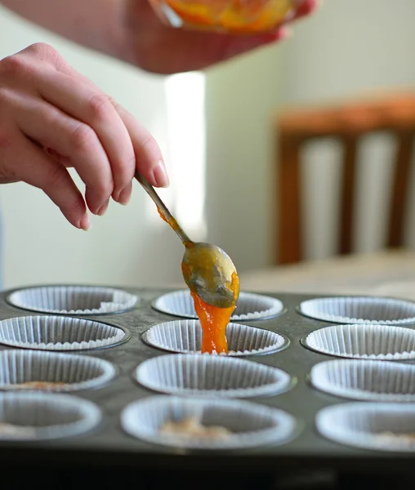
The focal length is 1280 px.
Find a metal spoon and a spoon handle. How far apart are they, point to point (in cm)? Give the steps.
Metal spoon: at (201, 261), depth ≈ 63.3 cm
Spoon handle: at (162, 208), depth ≈ 61.5 cm
Difference across the image ≈ 3.2 cm
Depth difference = 63.3 - 61.5 = 1.8 cm
Distance = √(difference across the image² + depth difference²) = √(3.2² + 1.8²) = 3.7 cm
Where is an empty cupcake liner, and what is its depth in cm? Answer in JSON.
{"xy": [206, 422], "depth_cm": 53.0}
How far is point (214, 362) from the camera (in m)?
0.580
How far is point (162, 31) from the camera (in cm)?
80.4
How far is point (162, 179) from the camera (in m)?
0.605
